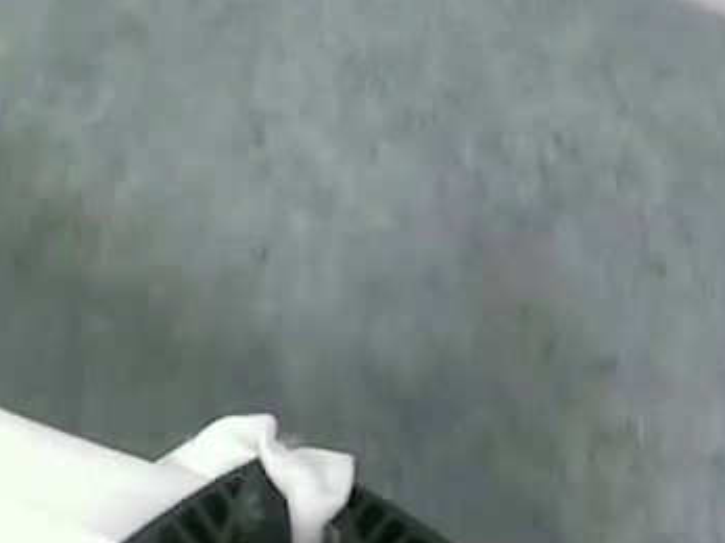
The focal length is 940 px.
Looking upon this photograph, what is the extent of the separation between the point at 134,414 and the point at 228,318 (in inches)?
1.43

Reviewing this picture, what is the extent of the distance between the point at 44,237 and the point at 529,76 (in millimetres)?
165

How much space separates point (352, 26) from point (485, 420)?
0.130m

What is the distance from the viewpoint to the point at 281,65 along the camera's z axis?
0.943 feet

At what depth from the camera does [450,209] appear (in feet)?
0.954

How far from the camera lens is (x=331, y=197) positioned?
0.279m

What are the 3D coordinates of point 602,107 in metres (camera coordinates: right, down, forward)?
(0.082, -0.055, 0.324)

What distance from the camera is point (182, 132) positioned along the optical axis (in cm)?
27.0

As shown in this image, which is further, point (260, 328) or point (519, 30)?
point (519, 30)

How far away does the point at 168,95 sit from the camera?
0.893 ft

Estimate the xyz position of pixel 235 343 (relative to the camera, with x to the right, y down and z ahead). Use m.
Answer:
(-0.034, 0.020, 0.254)

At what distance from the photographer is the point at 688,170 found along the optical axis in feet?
1.076

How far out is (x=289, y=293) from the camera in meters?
0.264

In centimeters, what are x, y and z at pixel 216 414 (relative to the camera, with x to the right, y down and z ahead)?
(-3.8, 3.8, 24.6)

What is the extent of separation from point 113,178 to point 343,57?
83mm

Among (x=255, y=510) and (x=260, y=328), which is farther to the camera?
(x=260, y=328)

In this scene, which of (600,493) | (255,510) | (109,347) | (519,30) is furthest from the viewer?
(519,30)

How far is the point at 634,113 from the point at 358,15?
0.332 ft

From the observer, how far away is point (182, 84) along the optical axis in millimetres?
275

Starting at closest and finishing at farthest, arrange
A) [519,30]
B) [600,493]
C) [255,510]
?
[255,510] < [600,493] < [519,30]

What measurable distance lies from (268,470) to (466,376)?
0.151m

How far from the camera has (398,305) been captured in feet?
0.899

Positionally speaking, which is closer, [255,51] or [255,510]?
[255,510]
